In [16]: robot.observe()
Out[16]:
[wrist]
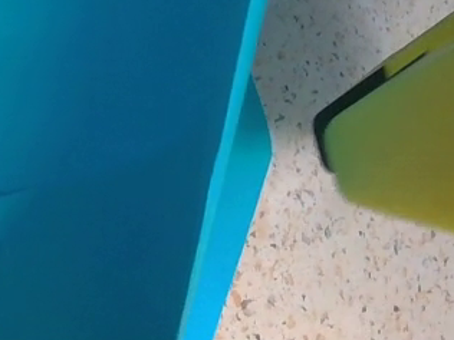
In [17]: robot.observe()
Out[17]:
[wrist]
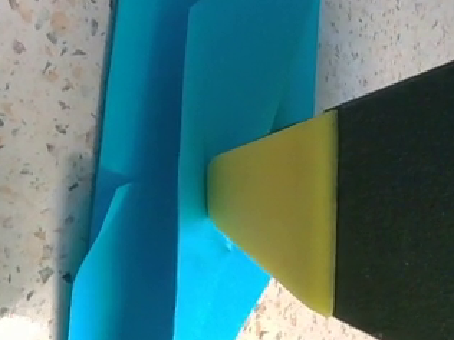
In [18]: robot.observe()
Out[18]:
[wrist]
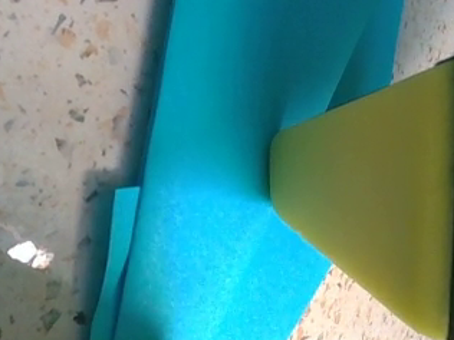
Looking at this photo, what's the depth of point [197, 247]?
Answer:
9.7 cm, roughly.
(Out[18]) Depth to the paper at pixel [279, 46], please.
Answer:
About 10.6 cm from the camera.
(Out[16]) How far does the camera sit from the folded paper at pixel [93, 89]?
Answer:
Approximately 12.2 cm.
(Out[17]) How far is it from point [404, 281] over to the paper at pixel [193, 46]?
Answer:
7.4 cm
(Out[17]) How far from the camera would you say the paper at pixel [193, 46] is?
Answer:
About 13.4 cm from the camera.
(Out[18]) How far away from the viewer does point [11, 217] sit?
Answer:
It's roughly 7.0 cm from the lens.
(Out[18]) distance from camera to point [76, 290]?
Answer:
Roughly 8.2 cm from the viewpoint.
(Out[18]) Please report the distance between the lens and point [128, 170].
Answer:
That's 8.6 cm.
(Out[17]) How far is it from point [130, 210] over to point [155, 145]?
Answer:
1.7 cm
